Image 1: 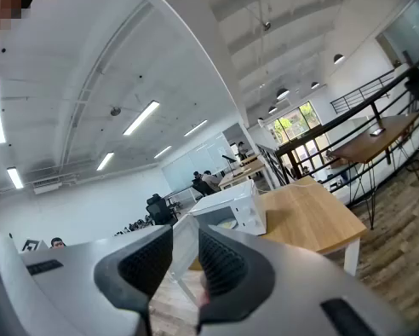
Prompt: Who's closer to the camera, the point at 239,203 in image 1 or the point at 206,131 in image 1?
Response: the point at 239,203 in image 1

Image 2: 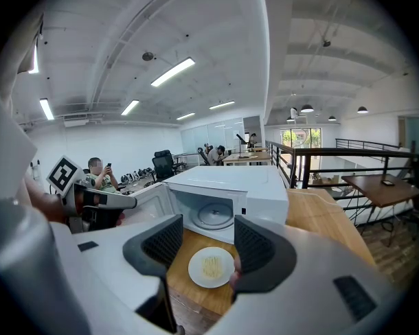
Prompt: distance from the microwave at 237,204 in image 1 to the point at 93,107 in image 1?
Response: 3.48 metres

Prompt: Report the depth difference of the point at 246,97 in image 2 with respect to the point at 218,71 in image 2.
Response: 1.64 metres

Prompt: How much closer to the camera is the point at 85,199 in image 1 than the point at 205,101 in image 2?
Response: 1.40 metres

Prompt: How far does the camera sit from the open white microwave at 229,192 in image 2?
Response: 0.28 metres

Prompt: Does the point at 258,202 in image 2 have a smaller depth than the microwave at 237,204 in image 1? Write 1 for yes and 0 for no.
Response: 1

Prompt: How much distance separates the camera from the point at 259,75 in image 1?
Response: 4.07 metres

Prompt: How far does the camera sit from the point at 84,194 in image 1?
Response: 3.33 metres

